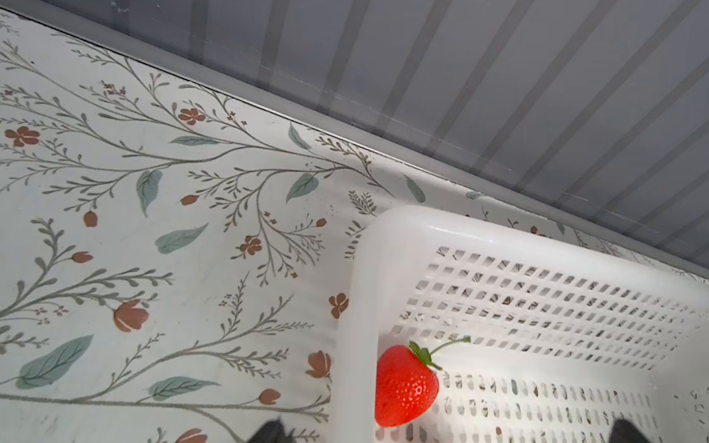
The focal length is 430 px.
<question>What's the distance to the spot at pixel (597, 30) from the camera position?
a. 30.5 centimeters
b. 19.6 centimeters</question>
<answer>a. 30.5 centimeters</answer>
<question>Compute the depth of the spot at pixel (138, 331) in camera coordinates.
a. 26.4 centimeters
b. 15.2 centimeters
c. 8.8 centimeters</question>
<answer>a. 26.4 centimeters</answer>
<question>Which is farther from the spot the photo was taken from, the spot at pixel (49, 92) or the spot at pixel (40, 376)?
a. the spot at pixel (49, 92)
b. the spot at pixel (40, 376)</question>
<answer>a. the spot at pixel (49, 92)</answer>
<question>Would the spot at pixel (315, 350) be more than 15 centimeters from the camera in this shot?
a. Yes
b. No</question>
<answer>a. Yes</answer>
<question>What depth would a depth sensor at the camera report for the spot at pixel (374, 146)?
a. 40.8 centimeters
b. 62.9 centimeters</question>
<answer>a. 40.8 centimeters</answer>
